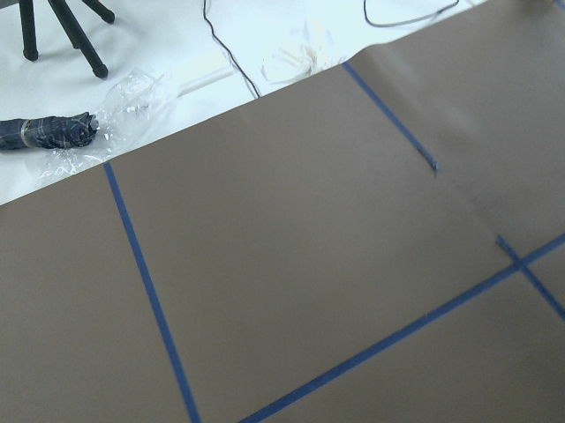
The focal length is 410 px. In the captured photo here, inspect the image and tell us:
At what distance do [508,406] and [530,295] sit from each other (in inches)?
4.92

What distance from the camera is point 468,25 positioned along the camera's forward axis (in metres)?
0.684

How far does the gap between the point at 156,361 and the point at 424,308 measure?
29.8 centimetres

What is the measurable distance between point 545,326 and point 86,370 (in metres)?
0.496

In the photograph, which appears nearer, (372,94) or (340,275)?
(340,275)

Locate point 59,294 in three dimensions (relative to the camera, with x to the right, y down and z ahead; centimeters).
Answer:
(-26.5, 9.6, 48.7)

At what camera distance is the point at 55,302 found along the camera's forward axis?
0.482 m

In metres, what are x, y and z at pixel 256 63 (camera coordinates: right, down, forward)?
(-0.057, -0.327, 0.888)

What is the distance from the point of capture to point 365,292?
0.469 m

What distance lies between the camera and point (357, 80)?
63.6 cm

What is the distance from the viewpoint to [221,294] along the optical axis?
0.477 metres

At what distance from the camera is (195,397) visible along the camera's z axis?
0.423 metres

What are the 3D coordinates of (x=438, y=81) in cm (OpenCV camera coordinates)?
(23.7, -20.3, 62.6)

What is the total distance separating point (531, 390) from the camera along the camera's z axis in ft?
1.340

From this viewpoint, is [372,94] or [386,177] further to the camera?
[372,94]

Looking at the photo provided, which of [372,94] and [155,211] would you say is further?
[372,94]

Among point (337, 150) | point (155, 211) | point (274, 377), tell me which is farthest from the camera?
point (337, 150)

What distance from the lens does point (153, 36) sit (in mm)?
954

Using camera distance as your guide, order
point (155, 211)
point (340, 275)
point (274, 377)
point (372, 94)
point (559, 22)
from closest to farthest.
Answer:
1. point (274, 377)
2. point (340, 275)
3. point (155, 211)
4. point (372, 94)
5. point (559, 22)

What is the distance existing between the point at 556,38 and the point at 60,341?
0.837 meters

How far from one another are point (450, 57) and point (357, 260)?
0.386 meters

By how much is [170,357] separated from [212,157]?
0.272 meters

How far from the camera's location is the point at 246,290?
1.567 ft
